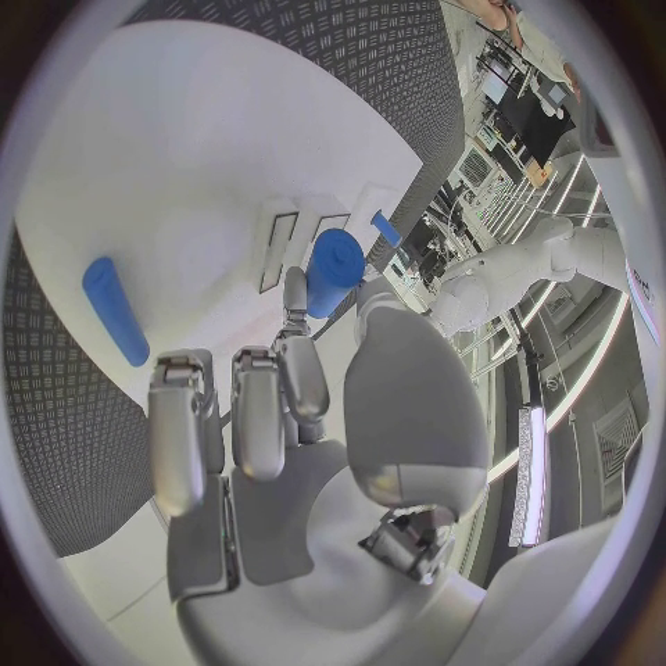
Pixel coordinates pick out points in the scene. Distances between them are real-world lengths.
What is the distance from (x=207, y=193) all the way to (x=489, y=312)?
43.7 centimetres

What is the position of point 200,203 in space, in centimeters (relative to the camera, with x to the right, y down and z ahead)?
(-5.6, -4.6, 6.5)

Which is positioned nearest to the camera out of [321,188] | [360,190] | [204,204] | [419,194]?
[204,204]

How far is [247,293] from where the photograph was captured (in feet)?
0.459

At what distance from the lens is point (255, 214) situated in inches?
3.75

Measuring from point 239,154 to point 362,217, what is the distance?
0.562ft

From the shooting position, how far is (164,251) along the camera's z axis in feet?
0.209

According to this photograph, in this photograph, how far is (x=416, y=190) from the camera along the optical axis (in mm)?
311

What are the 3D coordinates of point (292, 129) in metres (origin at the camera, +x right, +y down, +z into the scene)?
(-0.017, -0.081, 0.072)

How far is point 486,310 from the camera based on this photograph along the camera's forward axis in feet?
0.943

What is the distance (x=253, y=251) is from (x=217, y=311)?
0.145ft

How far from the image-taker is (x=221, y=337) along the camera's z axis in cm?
15.0

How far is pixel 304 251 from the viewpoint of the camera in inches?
5.47

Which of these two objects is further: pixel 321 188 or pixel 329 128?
pixel 321 188

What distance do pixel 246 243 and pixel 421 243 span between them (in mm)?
1879

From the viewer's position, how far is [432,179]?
0.342 meters

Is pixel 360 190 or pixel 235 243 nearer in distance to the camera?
pixel 235 243

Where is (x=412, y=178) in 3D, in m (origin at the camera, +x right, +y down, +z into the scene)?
(0.137, -0.196, 0.240)

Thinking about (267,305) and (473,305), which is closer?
(267,305)

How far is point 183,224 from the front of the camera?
0.064 metres

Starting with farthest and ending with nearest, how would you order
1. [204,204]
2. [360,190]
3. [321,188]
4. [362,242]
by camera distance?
[362,242] > [360,190] > [321,188] > [204,204]

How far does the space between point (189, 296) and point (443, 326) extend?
378mm
